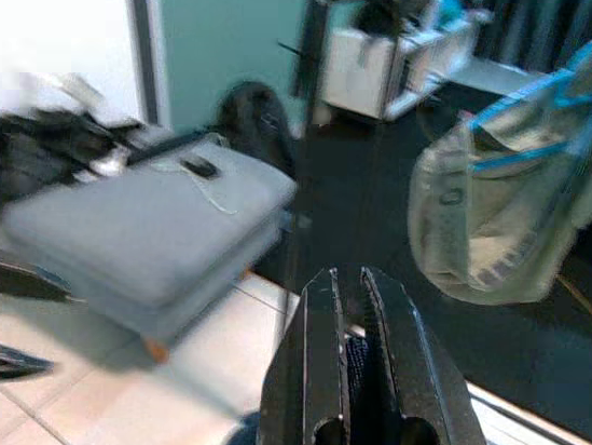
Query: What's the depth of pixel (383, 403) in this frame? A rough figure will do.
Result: 7 centimeters.
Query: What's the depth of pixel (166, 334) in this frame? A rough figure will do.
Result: 92 centimeters.
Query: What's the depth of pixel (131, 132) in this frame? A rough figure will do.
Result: 119 centimeters.
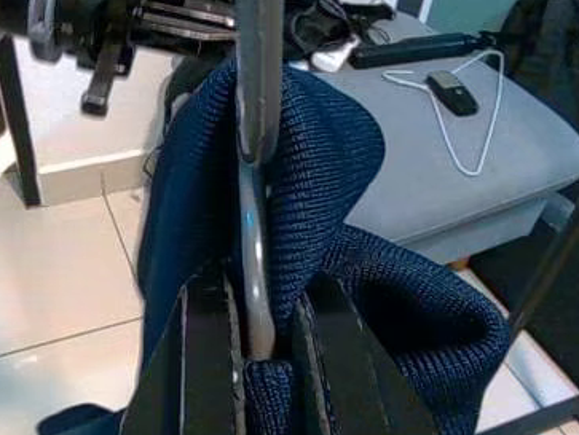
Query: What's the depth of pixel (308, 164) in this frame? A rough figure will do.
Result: 9 centimeters.
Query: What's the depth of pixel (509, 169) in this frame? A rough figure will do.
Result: 98 centimeters.
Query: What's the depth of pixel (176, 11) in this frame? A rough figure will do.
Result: 31 centimeters.
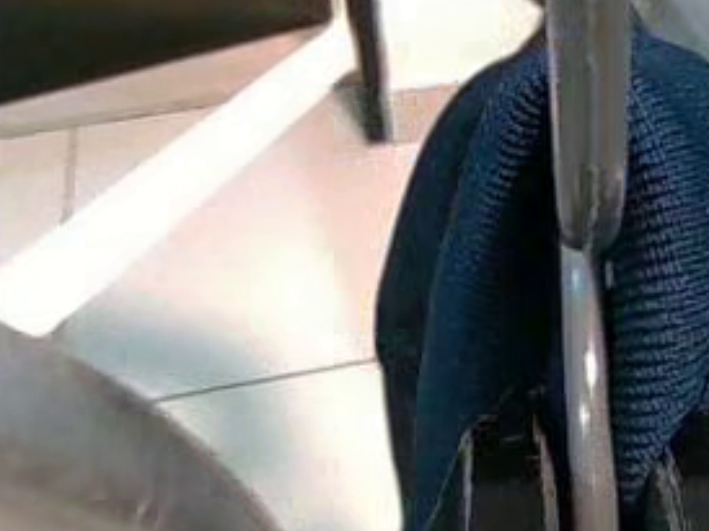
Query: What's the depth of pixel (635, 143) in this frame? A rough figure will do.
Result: 9 centimeters.
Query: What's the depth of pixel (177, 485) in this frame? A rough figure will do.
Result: 49 centimeters.
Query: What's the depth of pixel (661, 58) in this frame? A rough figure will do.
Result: 11 centimeters.
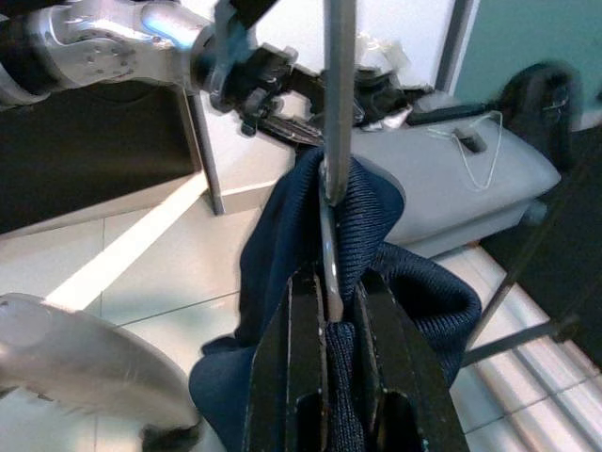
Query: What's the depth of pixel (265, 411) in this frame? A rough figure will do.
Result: 6 centimeters.
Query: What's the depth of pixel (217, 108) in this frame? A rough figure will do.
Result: 31 centimeters.
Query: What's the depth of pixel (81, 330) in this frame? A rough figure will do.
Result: 43 centimeters.
